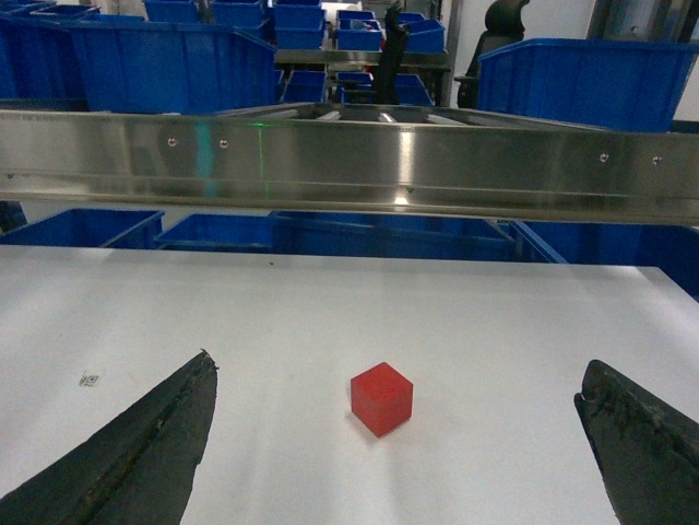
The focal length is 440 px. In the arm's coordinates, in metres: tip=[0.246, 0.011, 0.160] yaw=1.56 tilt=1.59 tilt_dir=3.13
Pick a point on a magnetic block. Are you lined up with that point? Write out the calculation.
Magnetic block: at (380, 399)
Spot straight below the gripper: below the picture
Gap right in the picture ≈ 0.007 m
Gap up in the picture ≈ 0.159 m
Picture right, in the arm's axes = (cos(yaw), sin(yaw)) = (cos(1.56), sin(1.56)) = (0.011, 1.000)
Picture up, in the arm's axes = (-sin(yaw), cos(yaw)) = (-1.000, 0.011)
Move = gap right × picture right + gap up × picture up = 0.007 × (0.011, 1.000) + 0.159 × (-1.000, 0.011) = (-0.159, 0.009) m
Target = tip + move = (0.246, 0.011) + (-0.159, 0.009) = (0.087, 0.020) m
Length of the move = √((-0.159)² + 0.009²) = 0.159 m
Lined up (within 0.02 m)? 0.159 ≥ 0.02, so no
